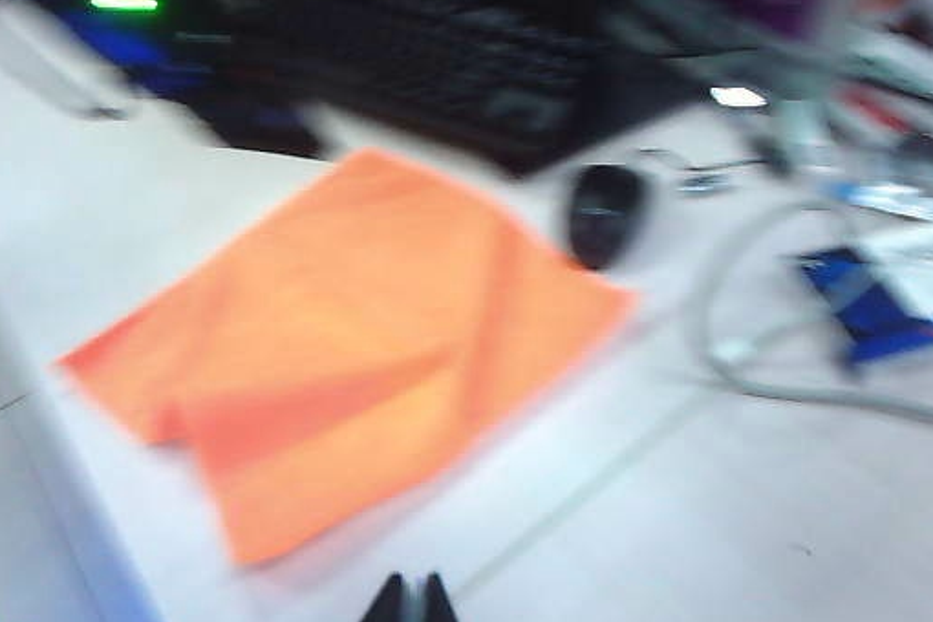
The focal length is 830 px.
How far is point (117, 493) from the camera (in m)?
0.502
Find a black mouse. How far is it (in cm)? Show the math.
Pixel: (608, 203)
Edge pixels: (570, 208), (639, 225)
Apparent size = √((639 − 570)² + (225 − 208)²) = 71 px
Actual size ≈ 5.2 cm
Distance = focal length × actual size ÷ apparent size = 830 × 5.2 ÷ 71 = 60.8 cm
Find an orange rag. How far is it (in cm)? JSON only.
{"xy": [335, 355], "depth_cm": 56.4}
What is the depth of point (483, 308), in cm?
58.6
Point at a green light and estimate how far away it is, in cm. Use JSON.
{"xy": [107, 2], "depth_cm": 34.3}
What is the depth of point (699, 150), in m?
0.692
